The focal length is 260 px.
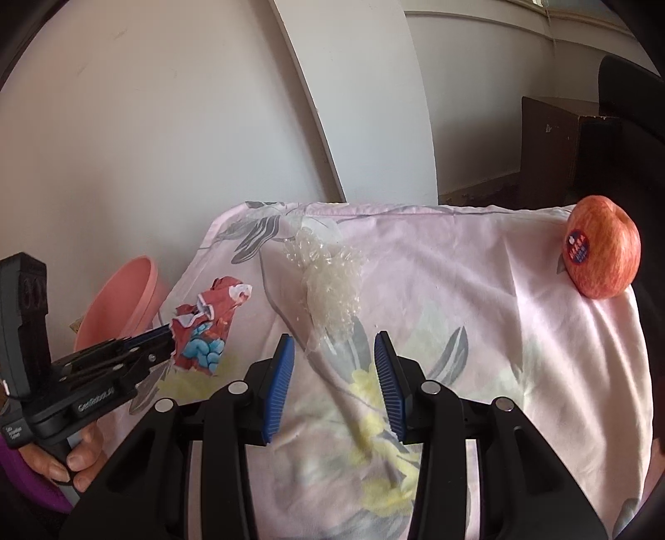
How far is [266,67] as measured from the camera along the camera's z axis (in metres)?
0.452

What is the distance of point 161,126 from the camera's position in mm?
464

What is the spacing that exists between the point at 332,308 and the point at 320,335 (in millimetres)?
31

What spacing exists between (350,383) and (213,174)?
0.654 meters

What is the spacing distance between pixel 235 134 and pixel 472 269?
0.625 m

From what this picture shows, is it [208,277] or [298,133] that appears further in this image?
[298,133]

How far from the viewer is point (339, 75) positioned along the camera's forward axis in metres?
0.424

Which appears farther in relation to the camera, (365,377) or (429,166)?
(429,166)

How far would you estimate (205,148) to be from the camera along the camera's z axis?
21.61 inches

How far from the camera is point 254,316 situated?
22.9 cm

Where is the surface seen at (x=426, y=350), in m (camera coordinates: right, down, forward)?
(0.064, 0.053, 0.163)

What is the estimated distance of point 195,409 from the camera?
69mm

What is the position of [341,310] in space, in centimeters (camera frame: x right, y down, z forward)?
(0.5, 2.5, 17.3)

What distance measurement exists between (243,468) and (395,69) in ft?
2.155

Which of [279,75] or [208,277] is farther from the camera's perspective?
[279,75]

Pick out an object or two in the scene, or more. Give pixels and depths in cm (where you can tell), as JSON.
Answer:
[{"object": "plastic wrap", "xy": [328, 287], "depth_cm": 17.7}, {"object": "pink floral cloth", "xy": [478, 312], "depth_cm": 16.6}, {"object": "red apple", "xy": [603, 249]}, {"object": "wrapper", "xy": [208, 328], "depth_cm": 16.3}]

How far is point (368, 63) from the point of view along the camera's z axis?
0.412 meters

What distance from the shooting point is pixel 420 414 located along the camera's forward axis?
0.225 feet
